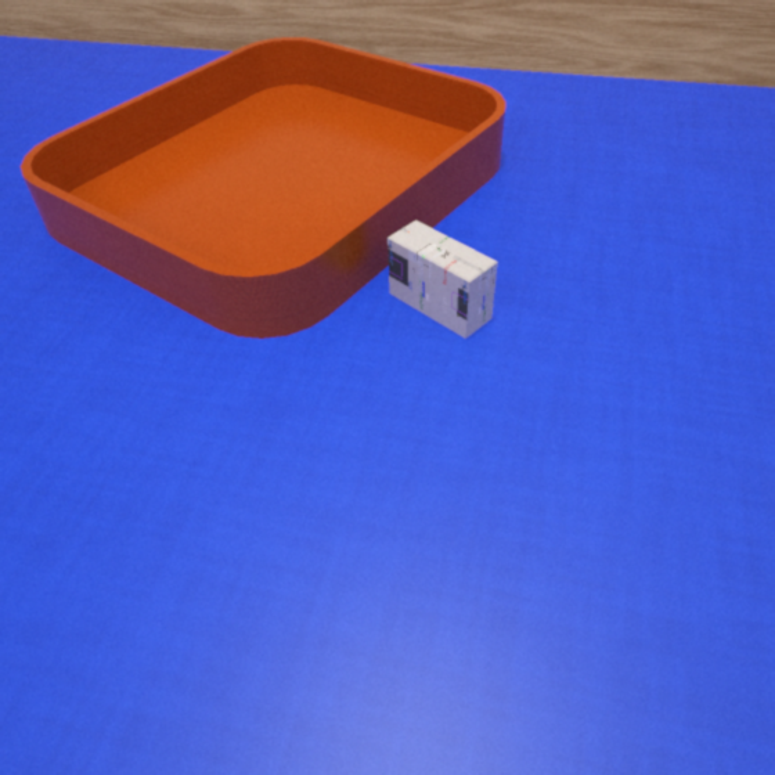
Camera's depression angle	47 degrees
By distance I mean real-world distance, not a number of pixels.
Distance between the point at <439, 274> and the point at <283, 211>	14.6 centimetres
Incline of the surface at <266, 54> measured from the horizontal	90 degrees
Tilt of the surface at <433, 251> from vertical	89 degrees
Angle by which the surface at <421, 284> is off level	90 degrees
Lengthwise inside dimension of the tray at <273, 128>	25.2 centimetres
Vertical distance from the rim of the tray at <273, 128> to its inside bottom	3.6 centimetres
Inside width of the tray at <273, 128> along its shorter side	22.1 centimetres
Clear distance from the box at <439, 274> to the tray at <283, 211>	1.7 centimetres
